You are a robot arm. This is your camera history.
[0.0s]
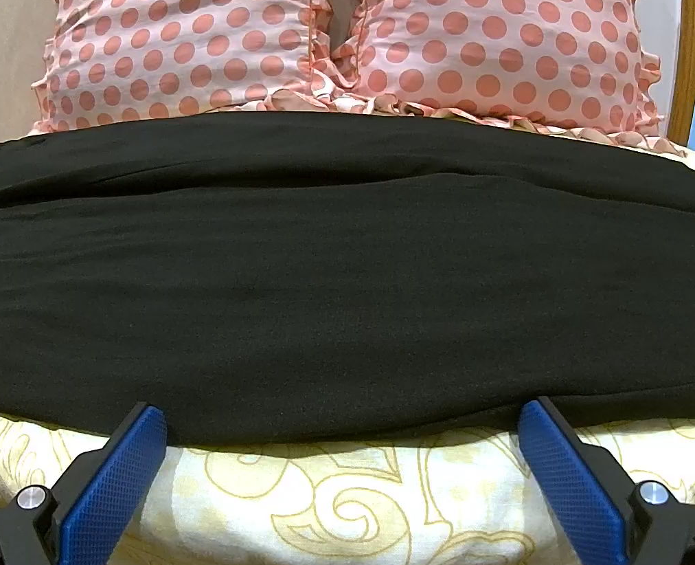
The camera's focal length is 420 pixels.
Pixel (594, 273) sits seventeen centimetres from the camera.
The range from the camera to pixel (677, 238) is twenty centimetres.
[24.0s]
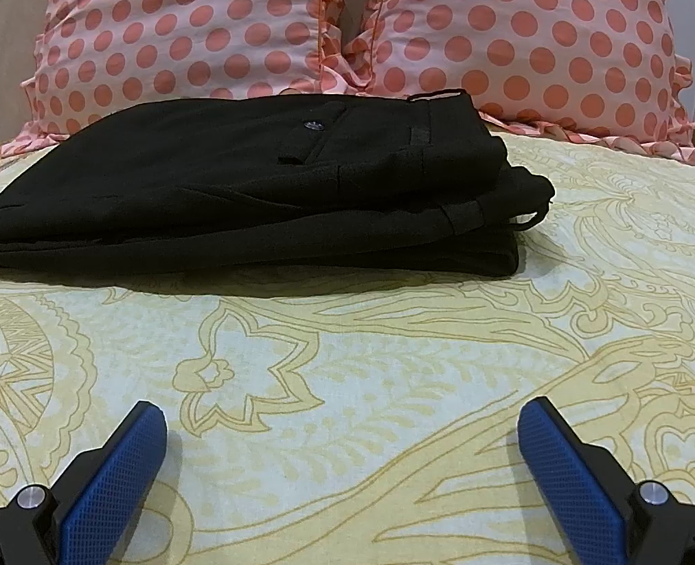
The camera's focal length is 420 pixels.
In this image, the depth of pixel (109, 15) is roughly thirty-eight centimetres.
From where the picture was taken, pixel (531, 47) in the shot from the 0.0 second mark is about forty centimetres away.
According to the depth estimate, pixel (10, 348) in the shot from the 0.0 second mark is thirteen centimetres from the camera.
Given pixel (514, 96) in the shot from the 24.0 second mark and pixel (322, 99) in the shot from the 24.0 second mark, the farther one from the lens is pixel (514, 96) in the shot from the 24.0 second mark.
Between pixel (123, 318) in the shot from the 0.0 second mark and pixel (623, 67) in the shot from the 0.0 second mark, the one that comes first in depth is pixel (123, 318) in the shot from the 0.0 second mark.
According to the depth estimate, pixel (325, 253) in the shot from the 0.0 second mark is eighteen centimetres from the camera.
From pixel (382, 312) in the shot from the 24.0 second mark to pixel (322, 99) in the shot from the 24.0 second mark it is twenty-four centimetres.
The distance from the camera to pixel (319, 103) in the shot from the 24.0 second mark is thirty-two centimetres.
